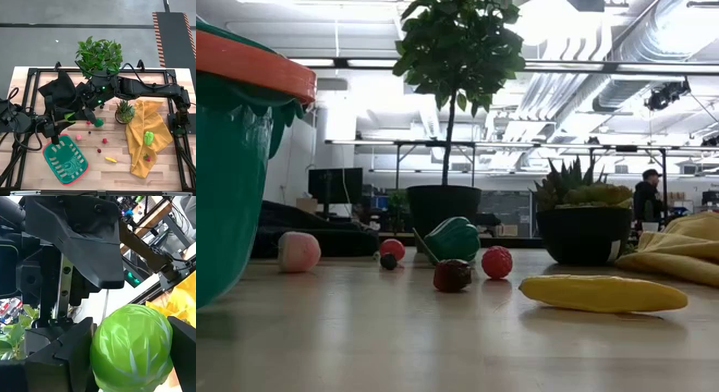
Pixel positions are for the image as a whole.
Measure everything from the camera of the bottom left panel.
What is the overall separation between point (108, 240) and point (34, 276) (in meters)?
0.062

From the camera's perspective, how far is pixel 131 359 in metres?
0.077

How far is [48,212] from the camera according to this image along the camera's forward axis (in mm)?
112

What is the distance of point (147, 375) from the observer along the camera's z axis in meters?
0.077

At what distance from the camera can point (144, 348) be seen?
0.078 metres

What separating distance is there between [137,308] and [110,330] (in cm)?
1.9

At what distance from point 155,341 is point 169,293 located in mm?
659

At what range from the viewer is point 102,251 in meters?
0.107

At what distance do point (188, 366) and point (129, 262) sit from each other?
6.297 ft

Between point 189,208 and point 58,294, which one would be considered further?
point 189,208

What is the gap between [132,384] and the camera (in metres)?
0.078

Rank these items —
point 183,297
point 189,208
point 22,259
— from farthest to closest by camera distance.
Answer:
point 189,208 > point 183,297 > point 22,259

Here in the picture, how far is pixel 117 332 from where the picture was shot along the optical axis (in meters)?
0.084

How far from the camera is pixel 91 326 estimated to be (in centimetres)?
9.5

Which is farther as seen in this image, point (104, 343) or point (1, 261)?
point (1, 261)

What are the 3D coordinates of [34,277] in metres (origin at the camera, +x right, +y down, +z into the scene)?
(-0.048, -0.012, 0.138)

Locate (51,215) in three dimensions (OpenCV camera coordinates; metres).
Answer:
(-0.028, -0.048, 0.112)
